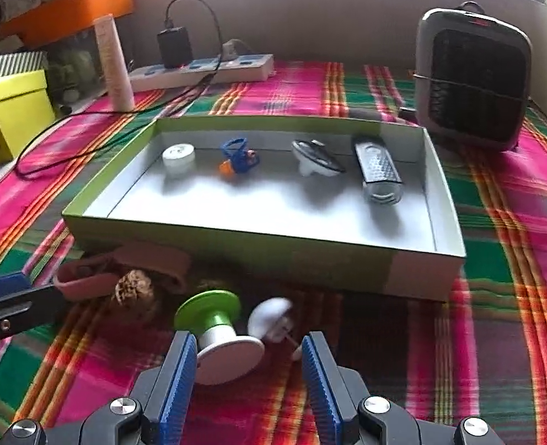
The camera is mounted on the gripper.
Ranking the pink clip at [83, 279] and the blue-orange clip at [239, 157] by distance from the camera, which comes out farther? the blue-orange clip
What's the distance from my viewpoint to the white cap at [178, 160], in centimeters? 26.4 centimetres
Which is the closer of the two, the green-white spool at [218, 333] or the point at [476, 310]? the green-white spool at [218, 333]
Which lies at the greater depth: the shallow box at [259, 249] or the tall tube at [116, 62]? the tall tube
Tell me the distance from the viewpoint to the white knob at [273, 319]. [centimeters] 14.4 centimetres
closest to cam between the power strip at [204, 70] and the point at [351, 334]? the point at [351, 334]
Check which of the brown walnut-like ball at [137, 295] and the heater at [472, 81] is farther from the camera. the heater
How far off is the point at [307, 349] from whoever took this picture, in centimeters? 10.6 centimetres
